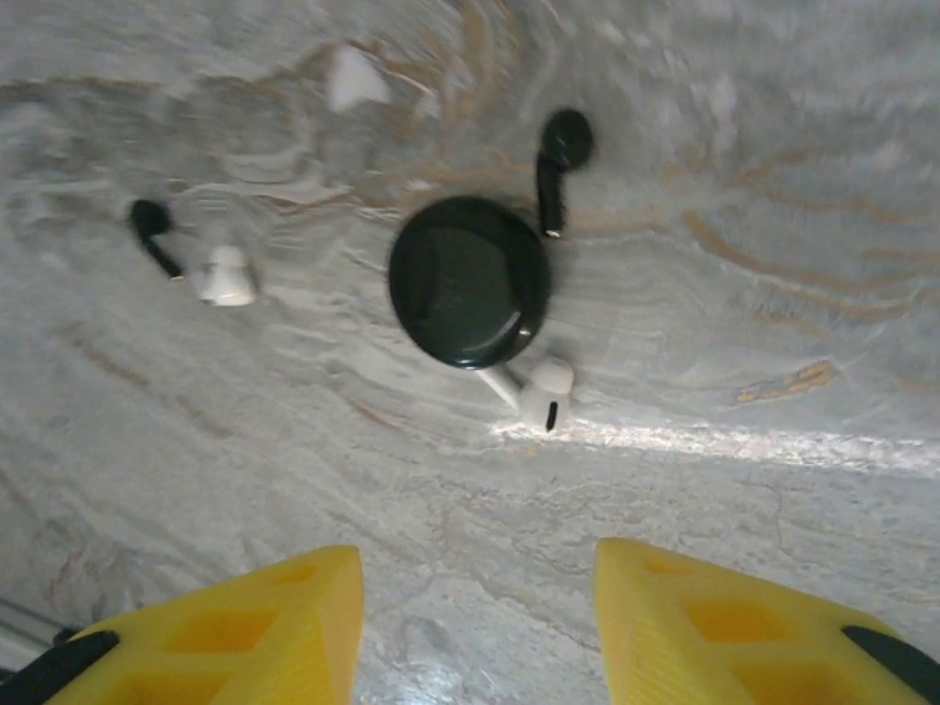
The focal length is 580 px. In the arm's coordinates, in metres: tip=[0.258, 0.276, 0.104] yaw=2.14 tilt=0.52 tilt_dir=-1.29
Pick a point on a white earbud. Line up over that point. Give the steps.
White earbud: pixel (541, 394)
Going straight down, the gripper lands at: (621, 391)
Error right in the picture ≈ -0.020 m
Error up in the picture ≈ 0.000 m
Picture right, in the arm's axes = (cos(yaw), sin(yaw)) = (cos(2.14), sin(2.14)) = (-0.539, 0.842)
Picture up, in the arm's axes = (-sin(yaw), cos(yaw)) = (-0.842, -0.539)
Move = error right · picture right + error up · picture up = -0.020 · (-0.539, 0.842) + 0.000 · (-0.842, -0.539) = (0.011, -0.017) m
Goal = tip + move = (0.258, 0.276) + (0.011, -0.017) = (0.269, 0.259) m
Distance to move = √(0.011² + (-0.017)²) = 0.02025 m
Already lined up (within 0.02 m)? 0.02025 ≥ 0.02, so no
